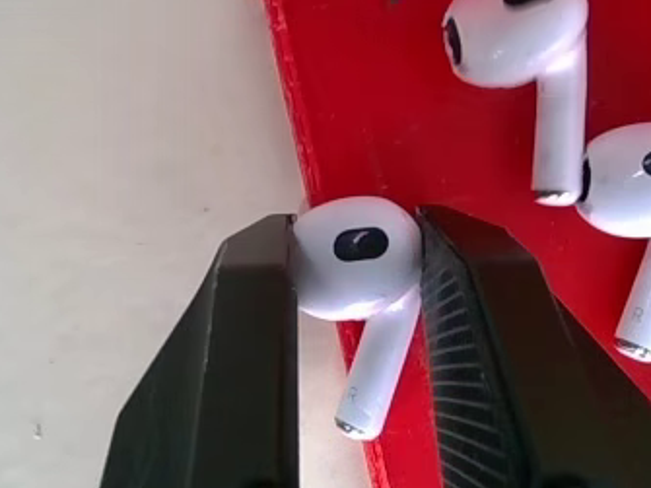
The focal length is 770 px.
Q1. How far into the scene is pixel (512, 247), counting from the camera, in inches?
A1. approx. 3 inches

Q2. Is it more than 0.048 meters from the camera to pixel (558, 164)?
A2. yes

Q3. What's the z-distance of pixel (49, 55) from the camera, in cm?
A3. approx. 12 centimeters

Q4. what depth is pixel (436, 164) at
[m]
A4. approx. 0.12 meters

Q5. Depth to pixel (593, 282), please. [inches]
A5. approx. 5 inches

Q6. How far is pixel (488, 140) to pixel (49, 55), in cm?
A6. approx. 7 centimeters

